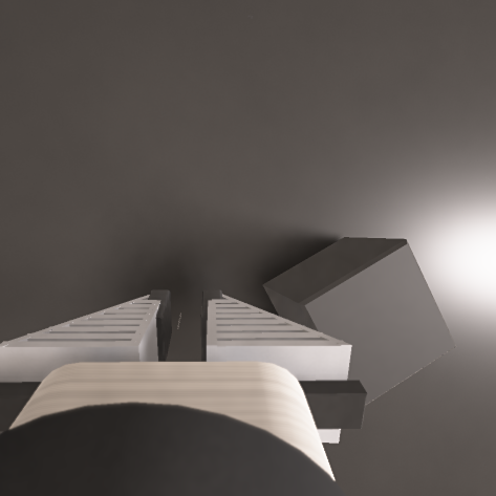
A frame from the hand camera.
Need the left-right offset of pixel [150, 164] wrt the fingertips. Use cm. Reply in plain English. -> The left/right displacement of pixel [150, 164] relative to the tool tip is 2.1cm left.
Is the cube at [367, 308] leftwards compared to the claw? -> no
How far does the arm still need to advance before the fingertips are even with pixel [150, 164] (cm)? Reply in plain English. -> Only counting the approach direction, pixel [150, 164] is forward of the fingertip plane by 6.0cm.
